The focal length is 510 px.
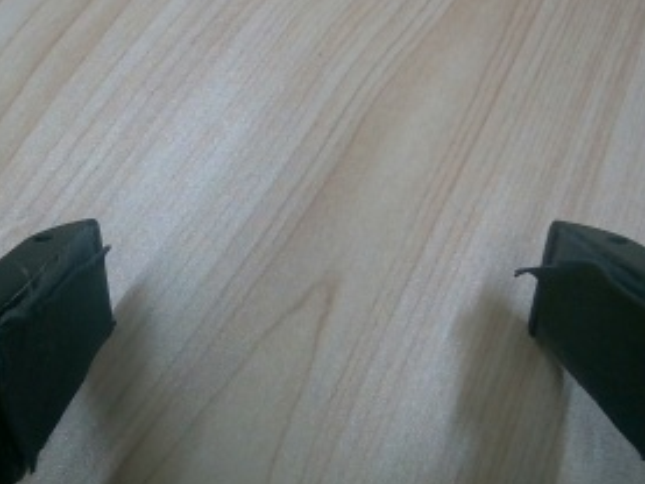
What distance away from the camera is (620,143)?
0.127 metres

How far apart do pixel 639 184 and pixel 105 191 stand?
122 mm

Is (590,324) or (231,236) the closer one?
(590,324)

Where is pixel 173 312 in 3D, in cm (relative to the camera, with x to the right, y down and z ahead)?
(-3.0, 1.4, 9.9)

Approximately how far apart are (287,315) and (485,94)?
0.249 ft

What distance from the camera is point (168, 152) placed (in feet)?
0.378

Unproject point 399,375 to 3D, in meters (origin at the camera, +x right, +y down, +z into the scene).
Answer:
(0.015, 0.026, 0.098)

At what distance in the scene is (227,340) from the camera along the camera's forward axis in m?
0.098

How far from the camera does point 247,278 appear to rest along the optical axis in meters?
0.104

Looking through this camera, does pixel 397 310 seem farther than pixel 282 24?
No

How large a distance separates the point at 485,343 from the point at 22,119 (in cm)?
11.6

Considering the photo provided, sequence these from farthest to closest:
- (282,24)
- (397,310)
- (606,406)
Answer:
(282,24), (397,310), (606,406)

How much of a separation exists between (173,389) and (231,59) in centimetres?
8.3

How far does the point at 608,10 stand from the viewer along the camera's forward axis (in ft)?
0.482

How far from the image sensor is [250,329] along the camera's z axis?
0.325 feet

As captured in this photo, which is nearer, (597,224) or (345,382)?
(345,382)

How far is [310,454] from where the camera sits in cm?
9.0

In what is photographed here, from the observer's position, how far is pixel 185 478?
0.087 meters

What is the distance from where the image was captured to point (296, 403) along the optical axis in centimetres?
9.4

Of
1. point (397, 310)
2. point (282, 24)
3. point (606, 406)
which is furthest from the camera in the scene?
point (282, 24)

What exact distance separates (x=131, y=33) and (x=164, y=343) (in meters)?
0.084

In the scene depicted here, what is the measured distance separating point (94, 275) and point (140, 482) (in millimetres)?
38

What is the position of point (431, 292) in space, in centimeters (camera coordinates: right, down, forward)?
(2.2, 1.0, 10.6)
